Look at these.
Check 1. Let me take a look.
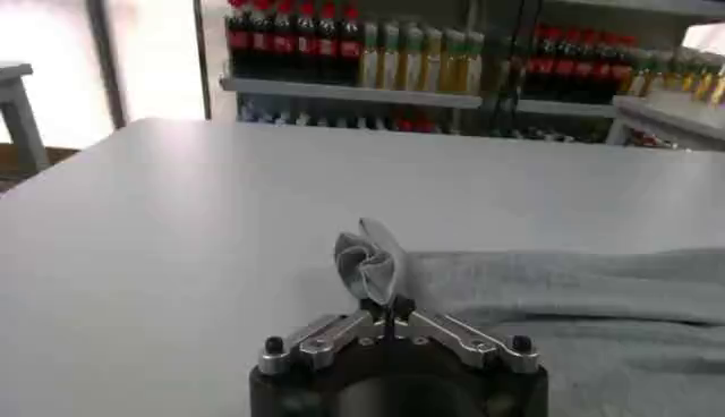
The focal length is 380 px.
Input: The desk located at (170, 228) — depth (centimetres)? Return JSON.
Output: {"answer_cm": 29.2}
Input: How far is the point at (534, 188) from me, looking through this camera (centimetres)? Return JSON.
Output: {"answer_cm": 42.5}
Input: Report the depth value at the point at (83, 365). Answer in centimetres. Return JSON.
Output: {"answer_cm": 18.0}
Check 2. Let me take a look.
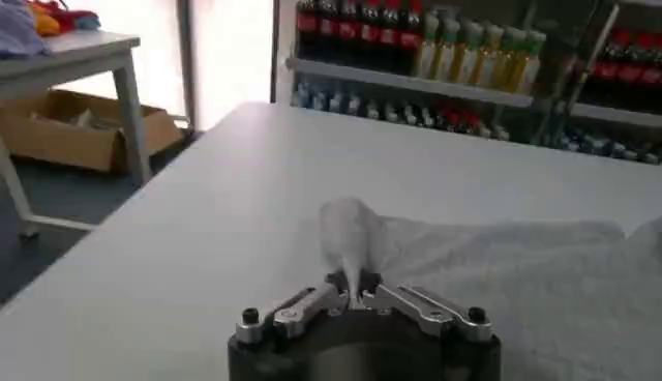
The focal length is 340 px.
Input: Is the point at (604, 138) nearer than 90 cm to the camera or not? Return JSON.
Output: {"answer": false}
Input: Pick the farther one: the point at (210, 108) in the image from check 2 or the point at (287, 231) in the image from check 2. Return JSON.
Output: {"answer": "point at (210, 108) in the image from check 2"}
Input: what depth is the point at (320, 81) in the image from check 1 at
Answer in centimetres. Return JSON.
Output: {"answer_cm": 124.8}
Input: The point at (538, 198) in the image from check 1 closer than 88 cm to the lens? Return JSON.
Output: {"answer": true}
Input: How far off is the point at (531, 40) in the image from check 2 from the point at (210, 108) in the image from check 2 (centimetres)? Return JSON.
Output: {"answer_cm": 164.7}
